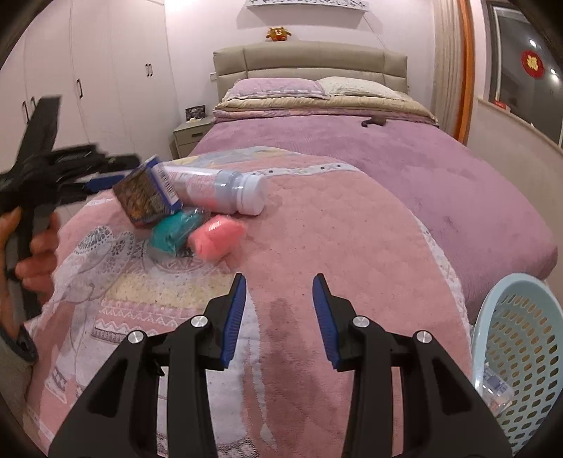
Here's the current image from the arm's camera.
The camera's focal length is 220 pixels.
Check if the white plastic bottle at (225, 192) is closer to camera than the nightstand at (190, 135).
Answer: yep
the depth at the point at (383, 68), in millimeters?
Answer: 1482 mm
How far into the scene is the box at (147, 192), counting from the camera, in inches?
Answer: 7.3 in
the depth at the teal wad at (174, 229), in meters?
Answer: 0.178 m
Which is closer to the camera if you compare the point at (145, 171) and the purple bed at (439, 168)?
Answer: the point at (145, 171)
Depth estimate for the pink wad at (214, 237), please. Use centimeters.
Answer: 16.3 cm
